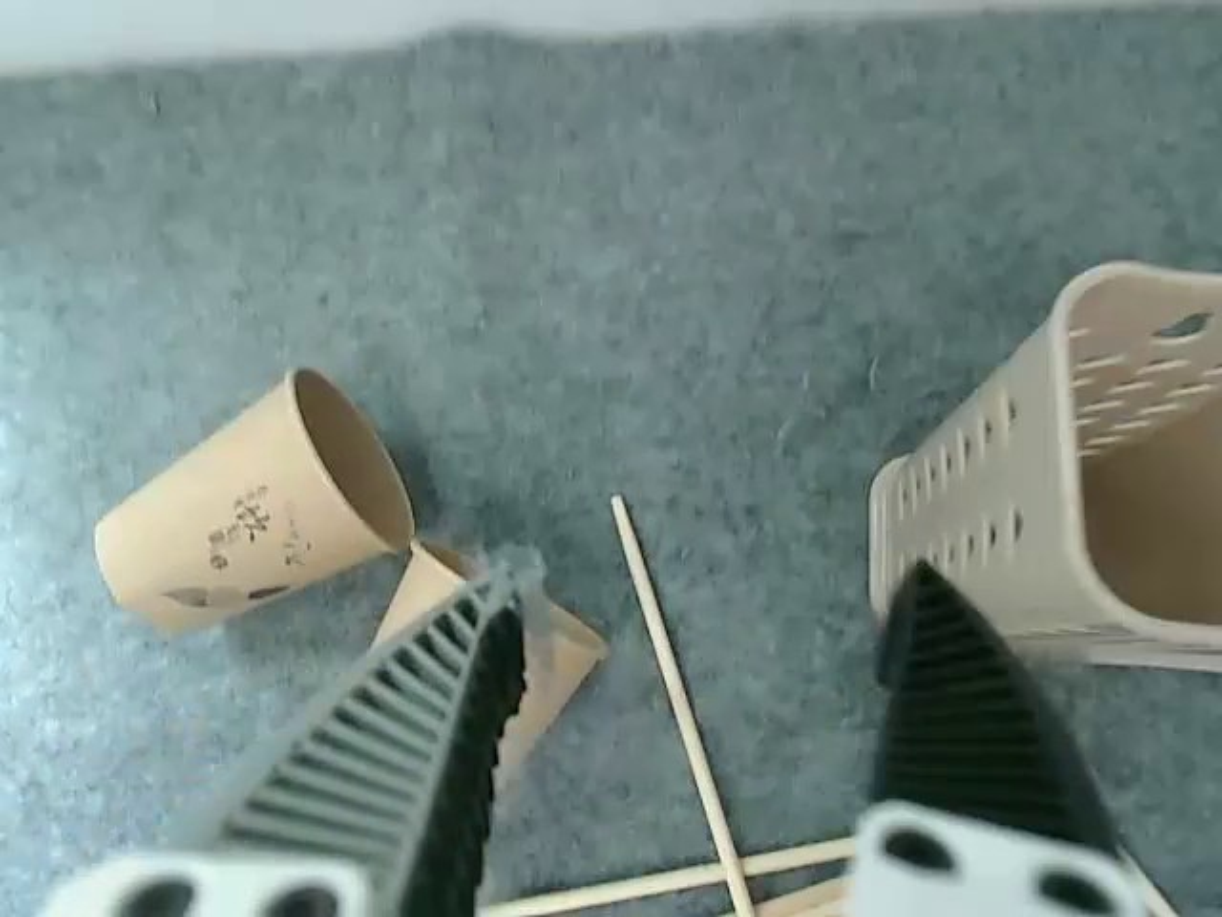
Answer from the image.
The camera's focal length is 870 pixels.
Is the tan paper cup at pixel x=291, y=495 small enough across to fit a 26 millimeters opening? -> No
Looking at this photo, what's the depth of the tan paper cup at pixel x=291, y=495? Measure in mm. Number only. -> 272
